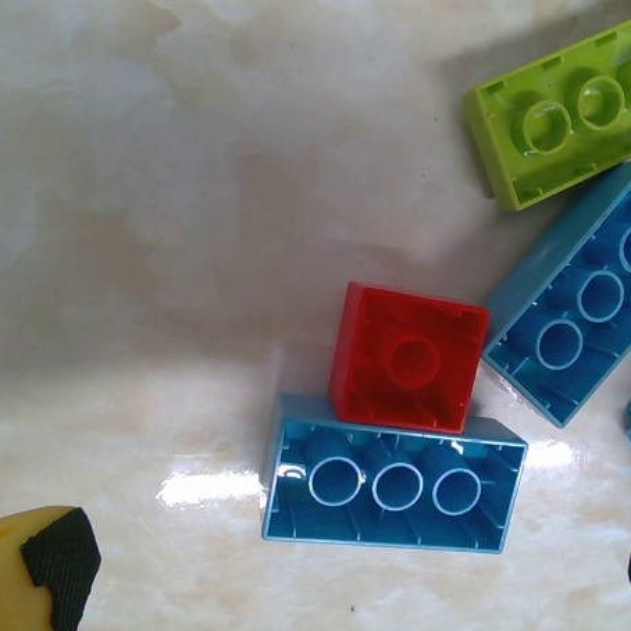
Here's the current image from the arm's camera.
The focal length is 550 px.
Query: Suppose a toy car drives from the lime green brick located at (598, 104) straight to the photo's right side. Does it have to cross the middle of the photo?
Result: no
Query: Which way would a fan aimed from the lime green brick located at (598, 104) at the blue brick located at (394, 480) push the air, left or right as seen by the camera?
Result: left
